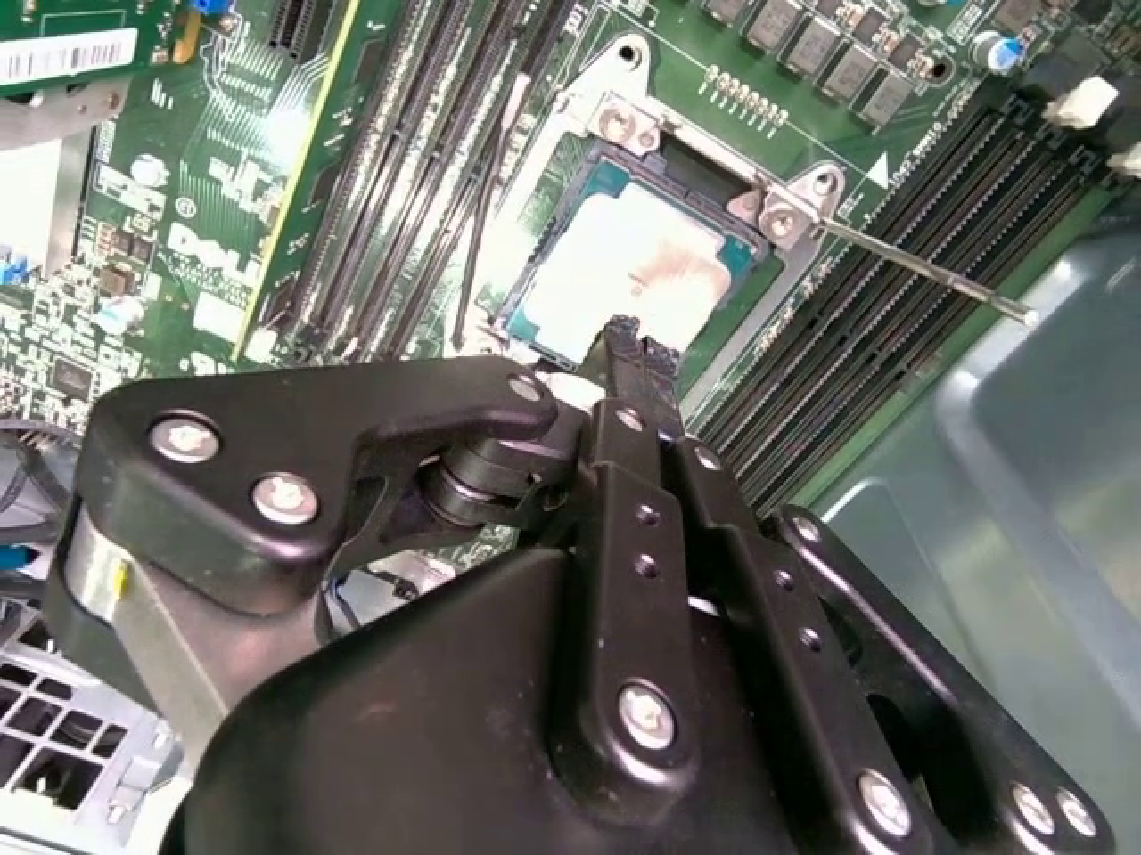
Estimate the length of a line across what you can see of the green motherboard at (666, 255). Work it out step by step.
True size ~ 26.1 cm
Opposite edges: (73, 255), (1056, 255)
Size in pixels = 1056 - 73 = 983 px
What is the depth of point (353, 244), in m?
0.18
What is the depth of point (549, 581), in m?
0.08
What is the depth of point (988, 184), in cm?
16.6
